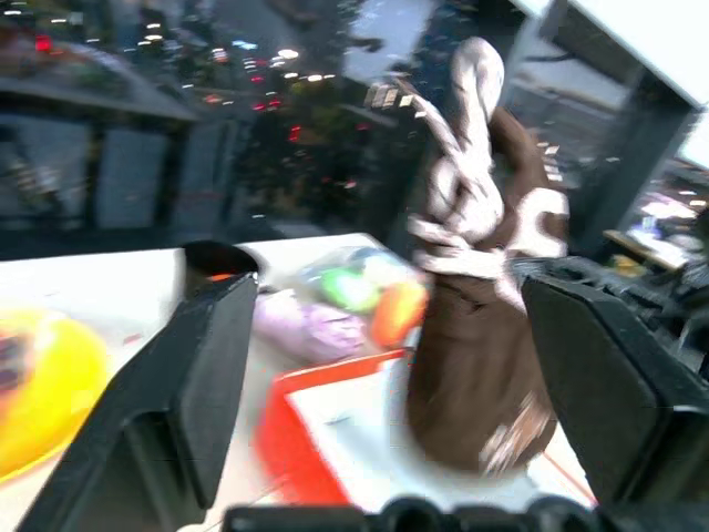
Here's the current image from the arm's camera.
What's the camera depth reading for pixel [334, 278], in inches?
23

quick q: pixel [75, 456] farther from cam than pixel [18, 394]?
No.

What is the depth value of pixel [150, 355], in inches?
3

